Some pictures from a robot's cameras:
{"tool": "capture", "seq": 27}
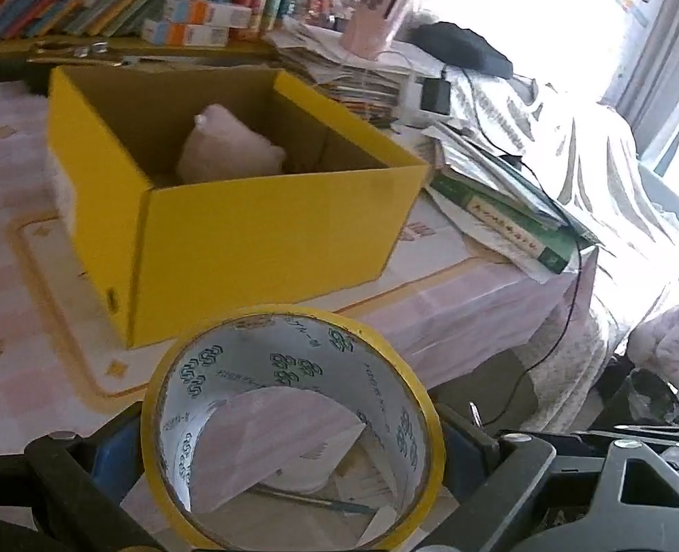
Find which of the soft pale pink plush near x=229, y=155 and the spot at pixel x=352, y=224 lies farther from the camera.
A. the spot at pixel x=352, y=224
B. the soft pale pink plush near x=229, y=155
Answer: B
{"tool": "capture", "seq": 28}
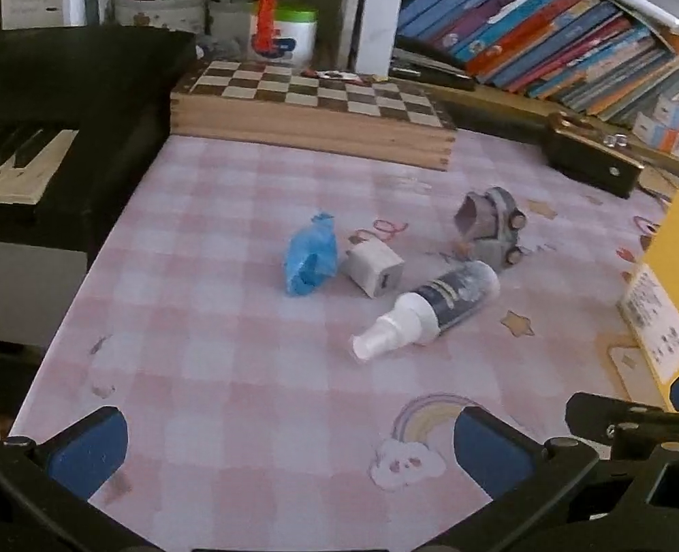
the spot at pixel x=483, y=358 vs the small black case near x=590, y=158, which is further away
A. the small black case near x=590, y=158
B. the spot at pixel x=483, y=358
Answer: A
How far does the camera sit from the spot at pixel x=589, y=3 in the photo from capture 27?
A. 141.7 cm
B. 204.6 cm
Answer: B
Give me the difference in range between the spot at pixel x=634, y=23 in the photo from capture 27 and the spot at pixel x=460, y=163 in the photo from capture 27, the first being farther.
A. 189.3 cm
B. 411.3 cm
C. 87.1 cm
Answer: A
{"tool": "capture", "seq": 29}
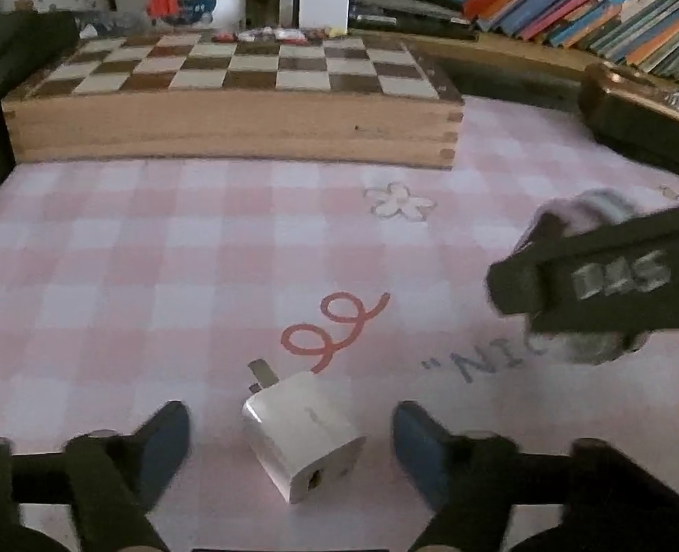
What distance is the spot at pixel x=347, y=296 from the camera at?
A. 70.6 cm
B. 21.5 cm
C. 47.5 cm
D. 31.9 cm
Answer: B
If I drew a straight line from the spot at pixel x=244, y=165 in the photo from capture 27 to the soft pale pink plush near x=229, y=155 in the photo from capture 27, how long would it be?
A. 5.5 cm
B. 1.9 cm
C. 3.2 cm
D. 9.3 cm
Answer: B
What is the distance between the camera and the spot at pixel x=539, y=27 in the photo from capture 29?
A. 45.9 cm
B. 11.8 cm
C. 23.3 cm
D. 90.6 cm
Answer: A
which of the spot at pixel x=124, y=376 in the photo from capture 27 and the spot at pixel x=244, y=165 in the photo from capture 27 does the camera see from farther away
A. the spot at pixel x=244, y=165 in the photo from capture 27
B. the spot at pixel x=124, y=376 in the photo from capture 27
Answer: A
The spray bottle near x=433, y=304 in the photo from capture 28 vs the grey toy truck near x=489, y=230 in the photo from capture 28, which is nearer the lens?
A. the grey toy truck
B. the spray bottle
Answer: B
